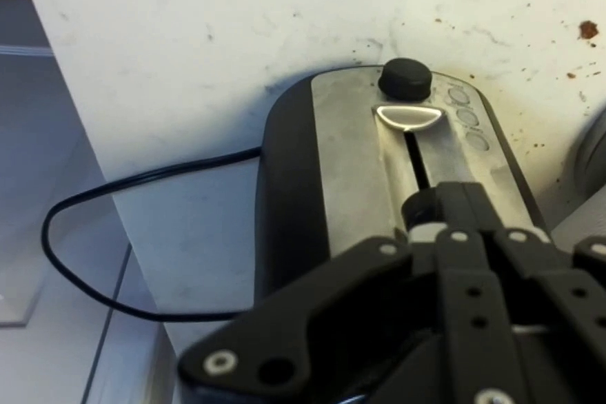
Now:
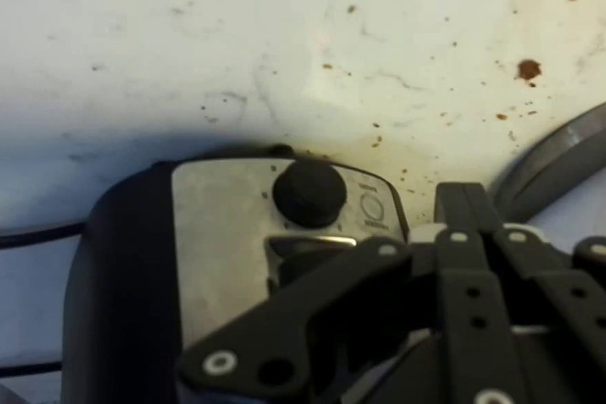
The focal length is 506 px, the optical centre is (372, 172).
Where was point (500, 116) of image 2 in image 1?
[570, 75]
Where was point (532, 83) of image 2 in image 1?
[593, 43]
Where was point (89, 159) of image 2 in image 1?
[276, 91]
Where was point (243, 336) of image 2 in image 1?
on the gripper
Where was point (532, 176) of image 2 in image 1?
[602, 134]
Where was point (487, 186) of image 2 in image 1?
[565, 151]
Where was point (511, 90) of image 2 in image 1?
[576, 50]
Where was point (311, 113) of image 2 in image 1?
[425, 61]
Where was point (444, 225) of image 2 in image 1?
on the gripper
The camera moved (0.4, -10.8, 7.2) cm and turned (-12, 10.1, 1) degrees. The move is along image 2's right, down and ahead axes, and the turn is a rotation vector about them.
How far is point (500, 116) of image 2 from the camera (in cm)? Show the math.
In image 1: (570, 75)
Lens distortion: small
Corrected for the turn = (570, 75) rotated by (12, -10.1, -1) degrees = (479, -36)
Parallax in y = -36 - 116 = -152 px
Pixels from centre = -36 - 172 = -208 px
Depth = (focal length * move down - pixels from centre * move ahead) / parallax = (506 * (-10.8) - (-208) * 7.2) / (-152) = (-5464.8 - (-1497.6)) / (-152) = -3967.2 / (-152) = 26.1 cm
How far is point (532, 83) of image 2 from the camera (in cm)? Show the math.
In image 1: (593, 43)
Lens distortion: small
Corrected for the turn = (593, 43) rotated by (12, -10.1, -1) degrees = (503, -70)
Parallax in y = -70 - 83 = -153 px
Pixels from centre = -70 - 172 = -242 px
Depth = (focal length * move down - pixels from centre * move ahead) / parallax = (506 * (-10.8) - (-242) * 7.2) / (-153) = (-5464.8 - (-1742.4)) / (-153) = -3722.4 / (-153) = 24.3 cm
